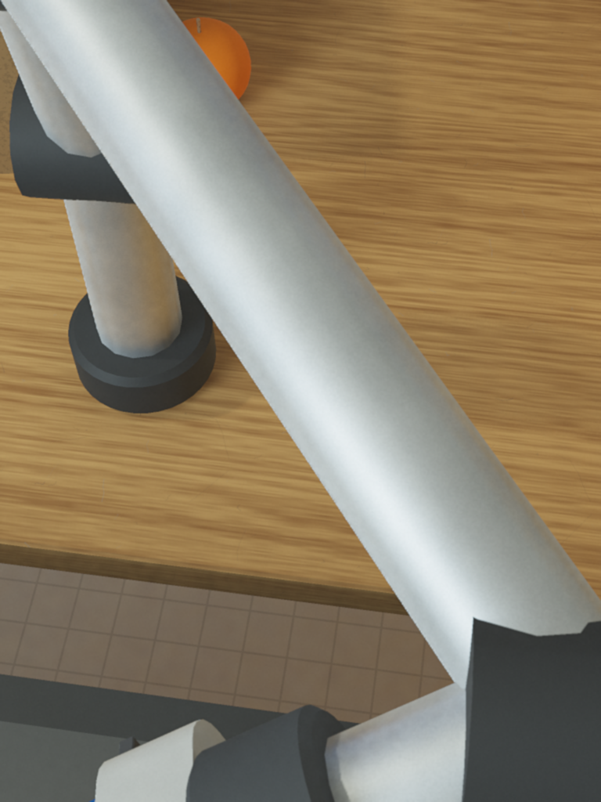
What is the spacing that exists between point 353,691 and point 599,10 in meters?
0.74

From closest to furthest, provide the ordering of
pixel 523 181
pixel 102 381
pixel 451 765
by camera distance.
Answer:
pixel 451 765 < pixel 102 381 < pixel 523 181

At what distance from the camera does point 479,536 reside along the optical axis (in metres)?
0.36

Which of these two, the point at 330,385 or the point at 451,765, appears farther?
the point at 330,385

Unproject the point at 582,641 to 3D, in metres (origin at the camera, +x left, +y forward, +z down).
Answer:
(-0.076, 0.350, 0.065)

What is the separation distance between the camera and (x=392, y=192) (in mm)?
828

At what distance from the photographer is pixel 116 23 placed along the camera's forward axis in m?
0.43

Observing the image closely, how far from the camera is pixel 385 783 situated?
1.167ft

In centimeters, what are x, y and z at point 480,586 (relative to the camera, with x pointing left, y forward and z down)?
(-5.0, 35.8, 5.1)

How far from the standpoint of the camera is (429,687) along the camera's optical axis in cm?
134.4

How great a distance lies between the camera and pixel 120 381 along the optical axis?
2.340 ft

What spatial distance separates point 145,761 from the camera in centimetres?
39.9

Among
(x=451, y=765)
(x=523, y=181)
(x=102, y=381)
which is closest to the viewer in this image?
(x=451, y=765)

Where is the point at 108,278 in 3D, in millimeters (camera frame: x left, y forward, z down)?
(98, 661, -63)

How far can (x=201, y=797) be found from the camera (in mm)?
364

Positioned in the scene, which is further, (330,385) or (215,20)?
(215,20)

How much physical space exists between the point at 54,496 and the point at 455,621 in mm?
395

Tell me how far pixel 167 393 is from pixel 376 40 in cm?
33.3

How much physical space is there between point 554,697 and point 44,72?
326mm

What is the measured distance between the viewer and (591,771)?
33.6 cm

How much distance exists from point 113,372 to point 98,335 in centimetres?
2.7

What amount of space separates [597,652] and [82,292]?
0.51 meters
